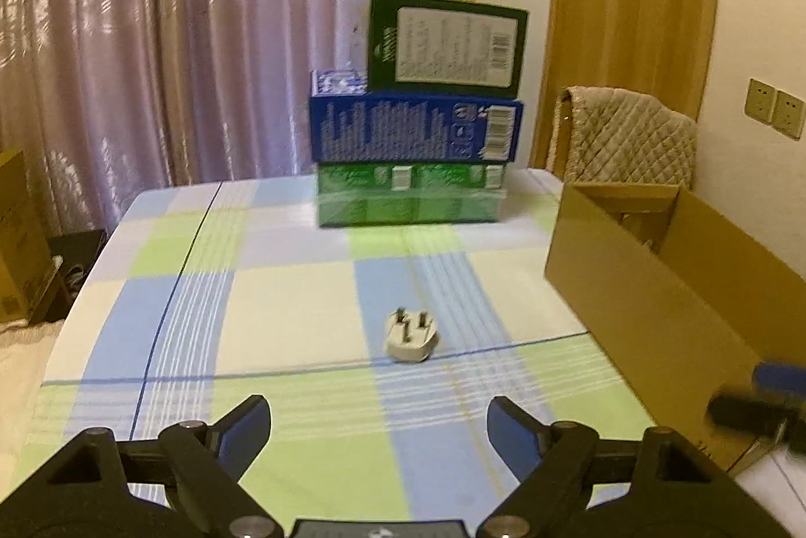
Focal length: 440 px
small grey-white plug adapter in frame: yes
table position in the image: (298,300)
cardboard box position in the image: (682,300)
